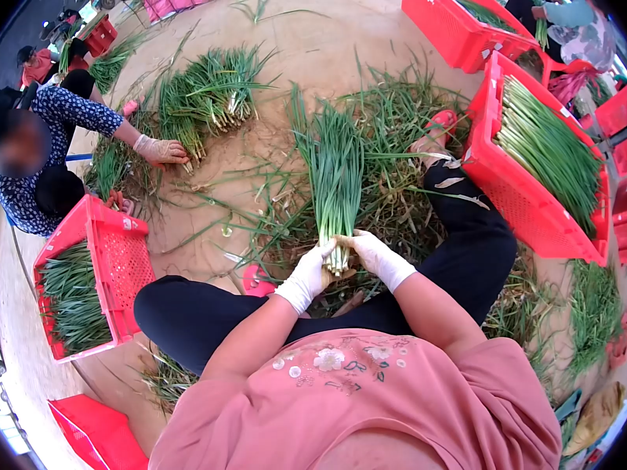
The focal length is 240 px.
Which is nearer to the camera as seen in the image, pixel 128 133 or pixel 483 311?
pixel 483 311

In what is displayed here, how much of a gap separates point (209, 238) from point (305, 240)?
0.304 meters

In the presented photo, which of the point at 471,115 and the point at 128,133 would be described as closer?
the point at 128,133

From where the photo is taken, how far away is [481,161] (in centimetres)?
43.7

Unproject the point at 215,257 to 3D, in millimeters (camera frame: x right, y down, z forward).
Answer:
(-304, 71, 703)

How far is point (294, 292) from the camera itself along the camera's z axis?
411mm

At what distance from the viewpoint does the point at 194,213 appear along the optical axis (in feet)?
2.392

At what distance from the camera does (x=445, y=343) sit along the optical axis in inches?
11.74

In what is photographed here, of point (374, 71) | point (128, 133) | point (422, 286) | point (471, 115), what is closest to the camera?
point (422, 286)

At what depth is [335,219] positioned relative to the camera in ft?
1.744

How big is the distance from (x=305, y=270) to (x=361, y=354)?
0.703ft

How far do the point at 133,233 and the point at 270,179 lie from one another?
0.507 metres

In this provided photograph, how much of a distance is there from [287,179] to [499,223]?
0.579 meters

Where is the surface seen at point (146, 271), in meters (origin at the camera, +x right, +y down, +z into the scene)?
(-0.563, 0.123, 0.667)

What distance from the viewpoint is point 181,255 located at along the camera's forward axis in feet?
2.337

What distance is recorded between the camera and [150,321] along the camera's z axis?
367 mm

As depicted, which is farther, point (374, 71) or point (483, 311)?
point (374, 71)

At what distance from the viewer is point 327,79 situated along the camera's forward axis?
2.444 feet

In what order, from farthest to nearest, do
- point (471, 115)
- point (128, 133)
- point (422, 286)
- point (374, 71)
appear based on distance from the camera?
point (374, 71), point (471, 115), point (128, 133), point (422, 286)

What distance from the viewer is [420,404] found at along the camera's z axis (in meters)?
0.162

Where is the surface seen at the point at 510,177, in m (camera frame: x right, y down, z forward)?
(0.456, -0.132, 0.406)

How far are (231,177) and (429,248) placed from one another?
642mm

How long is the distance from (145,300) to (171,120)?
718 mm
